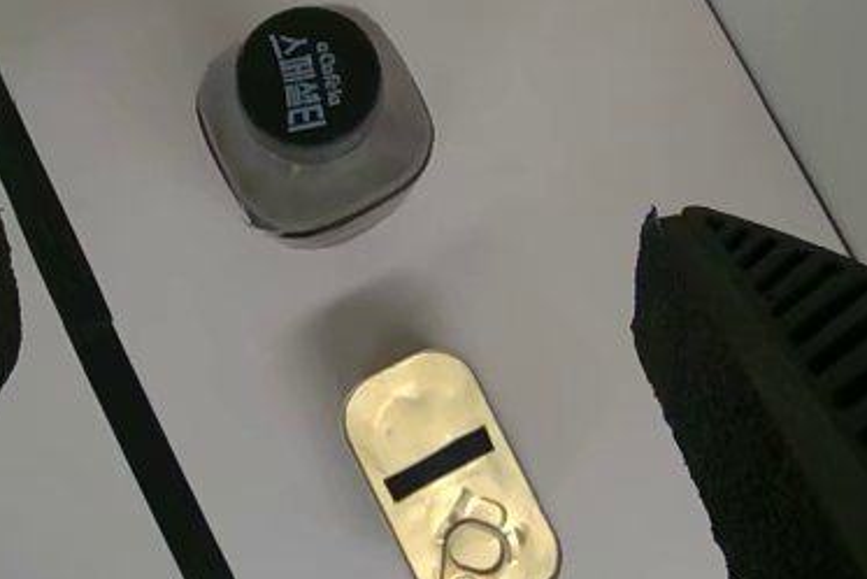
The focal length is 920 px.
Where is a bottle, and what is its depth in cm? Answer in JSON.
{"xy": [314, 122], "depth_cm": 23.7}
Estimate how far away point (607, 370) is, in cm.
39.5
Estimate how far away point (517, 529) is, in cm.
33.9
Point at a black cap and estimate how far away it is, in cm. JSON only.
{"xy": [310, 63], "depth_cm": 23.9}
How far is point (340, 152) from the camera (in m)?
0.245
